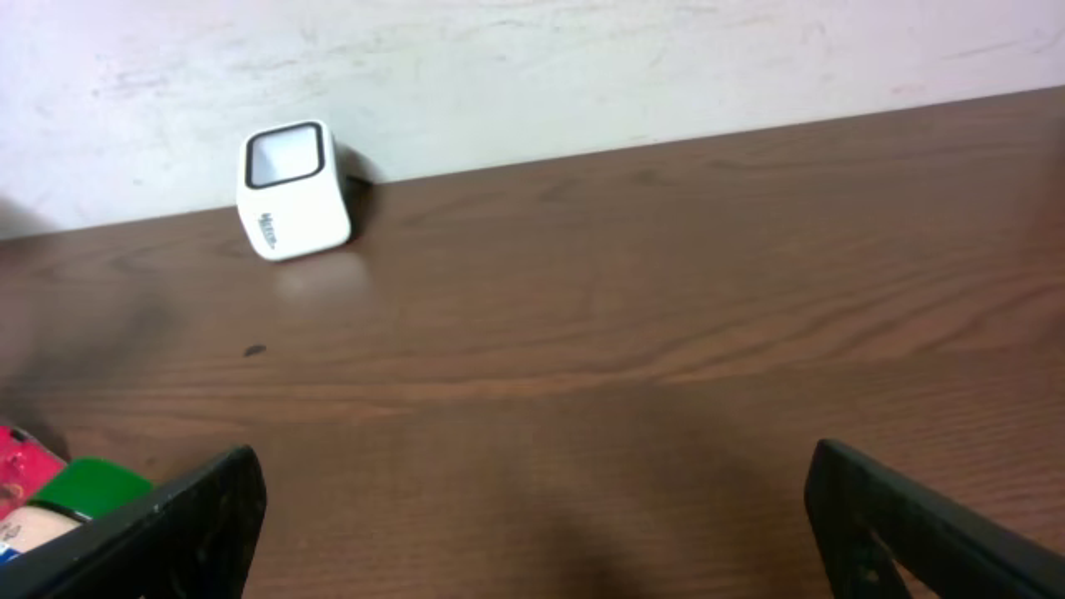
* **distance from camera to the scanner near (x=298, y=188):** 46 centimetres
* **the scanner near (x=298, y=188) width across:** 9 centimetres
